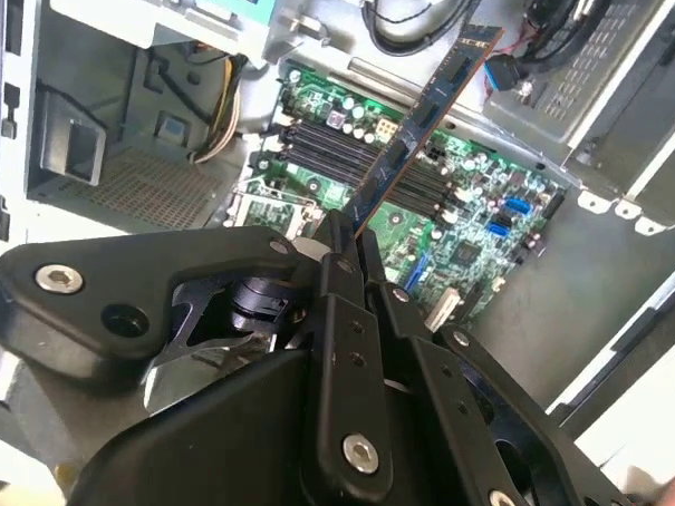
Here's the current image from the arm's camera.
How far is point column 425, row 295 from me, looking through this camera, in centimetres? 41.2 cm
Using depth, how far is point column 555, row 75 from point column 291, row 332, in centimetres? 23.0 cm
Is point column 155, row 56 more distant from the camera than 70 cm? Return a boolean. false
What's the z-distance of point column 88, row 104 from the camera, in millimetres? 276 mm
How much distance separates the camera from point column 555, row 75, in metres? 0.251 m
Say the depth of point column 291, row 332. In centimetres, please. 11.1 cm
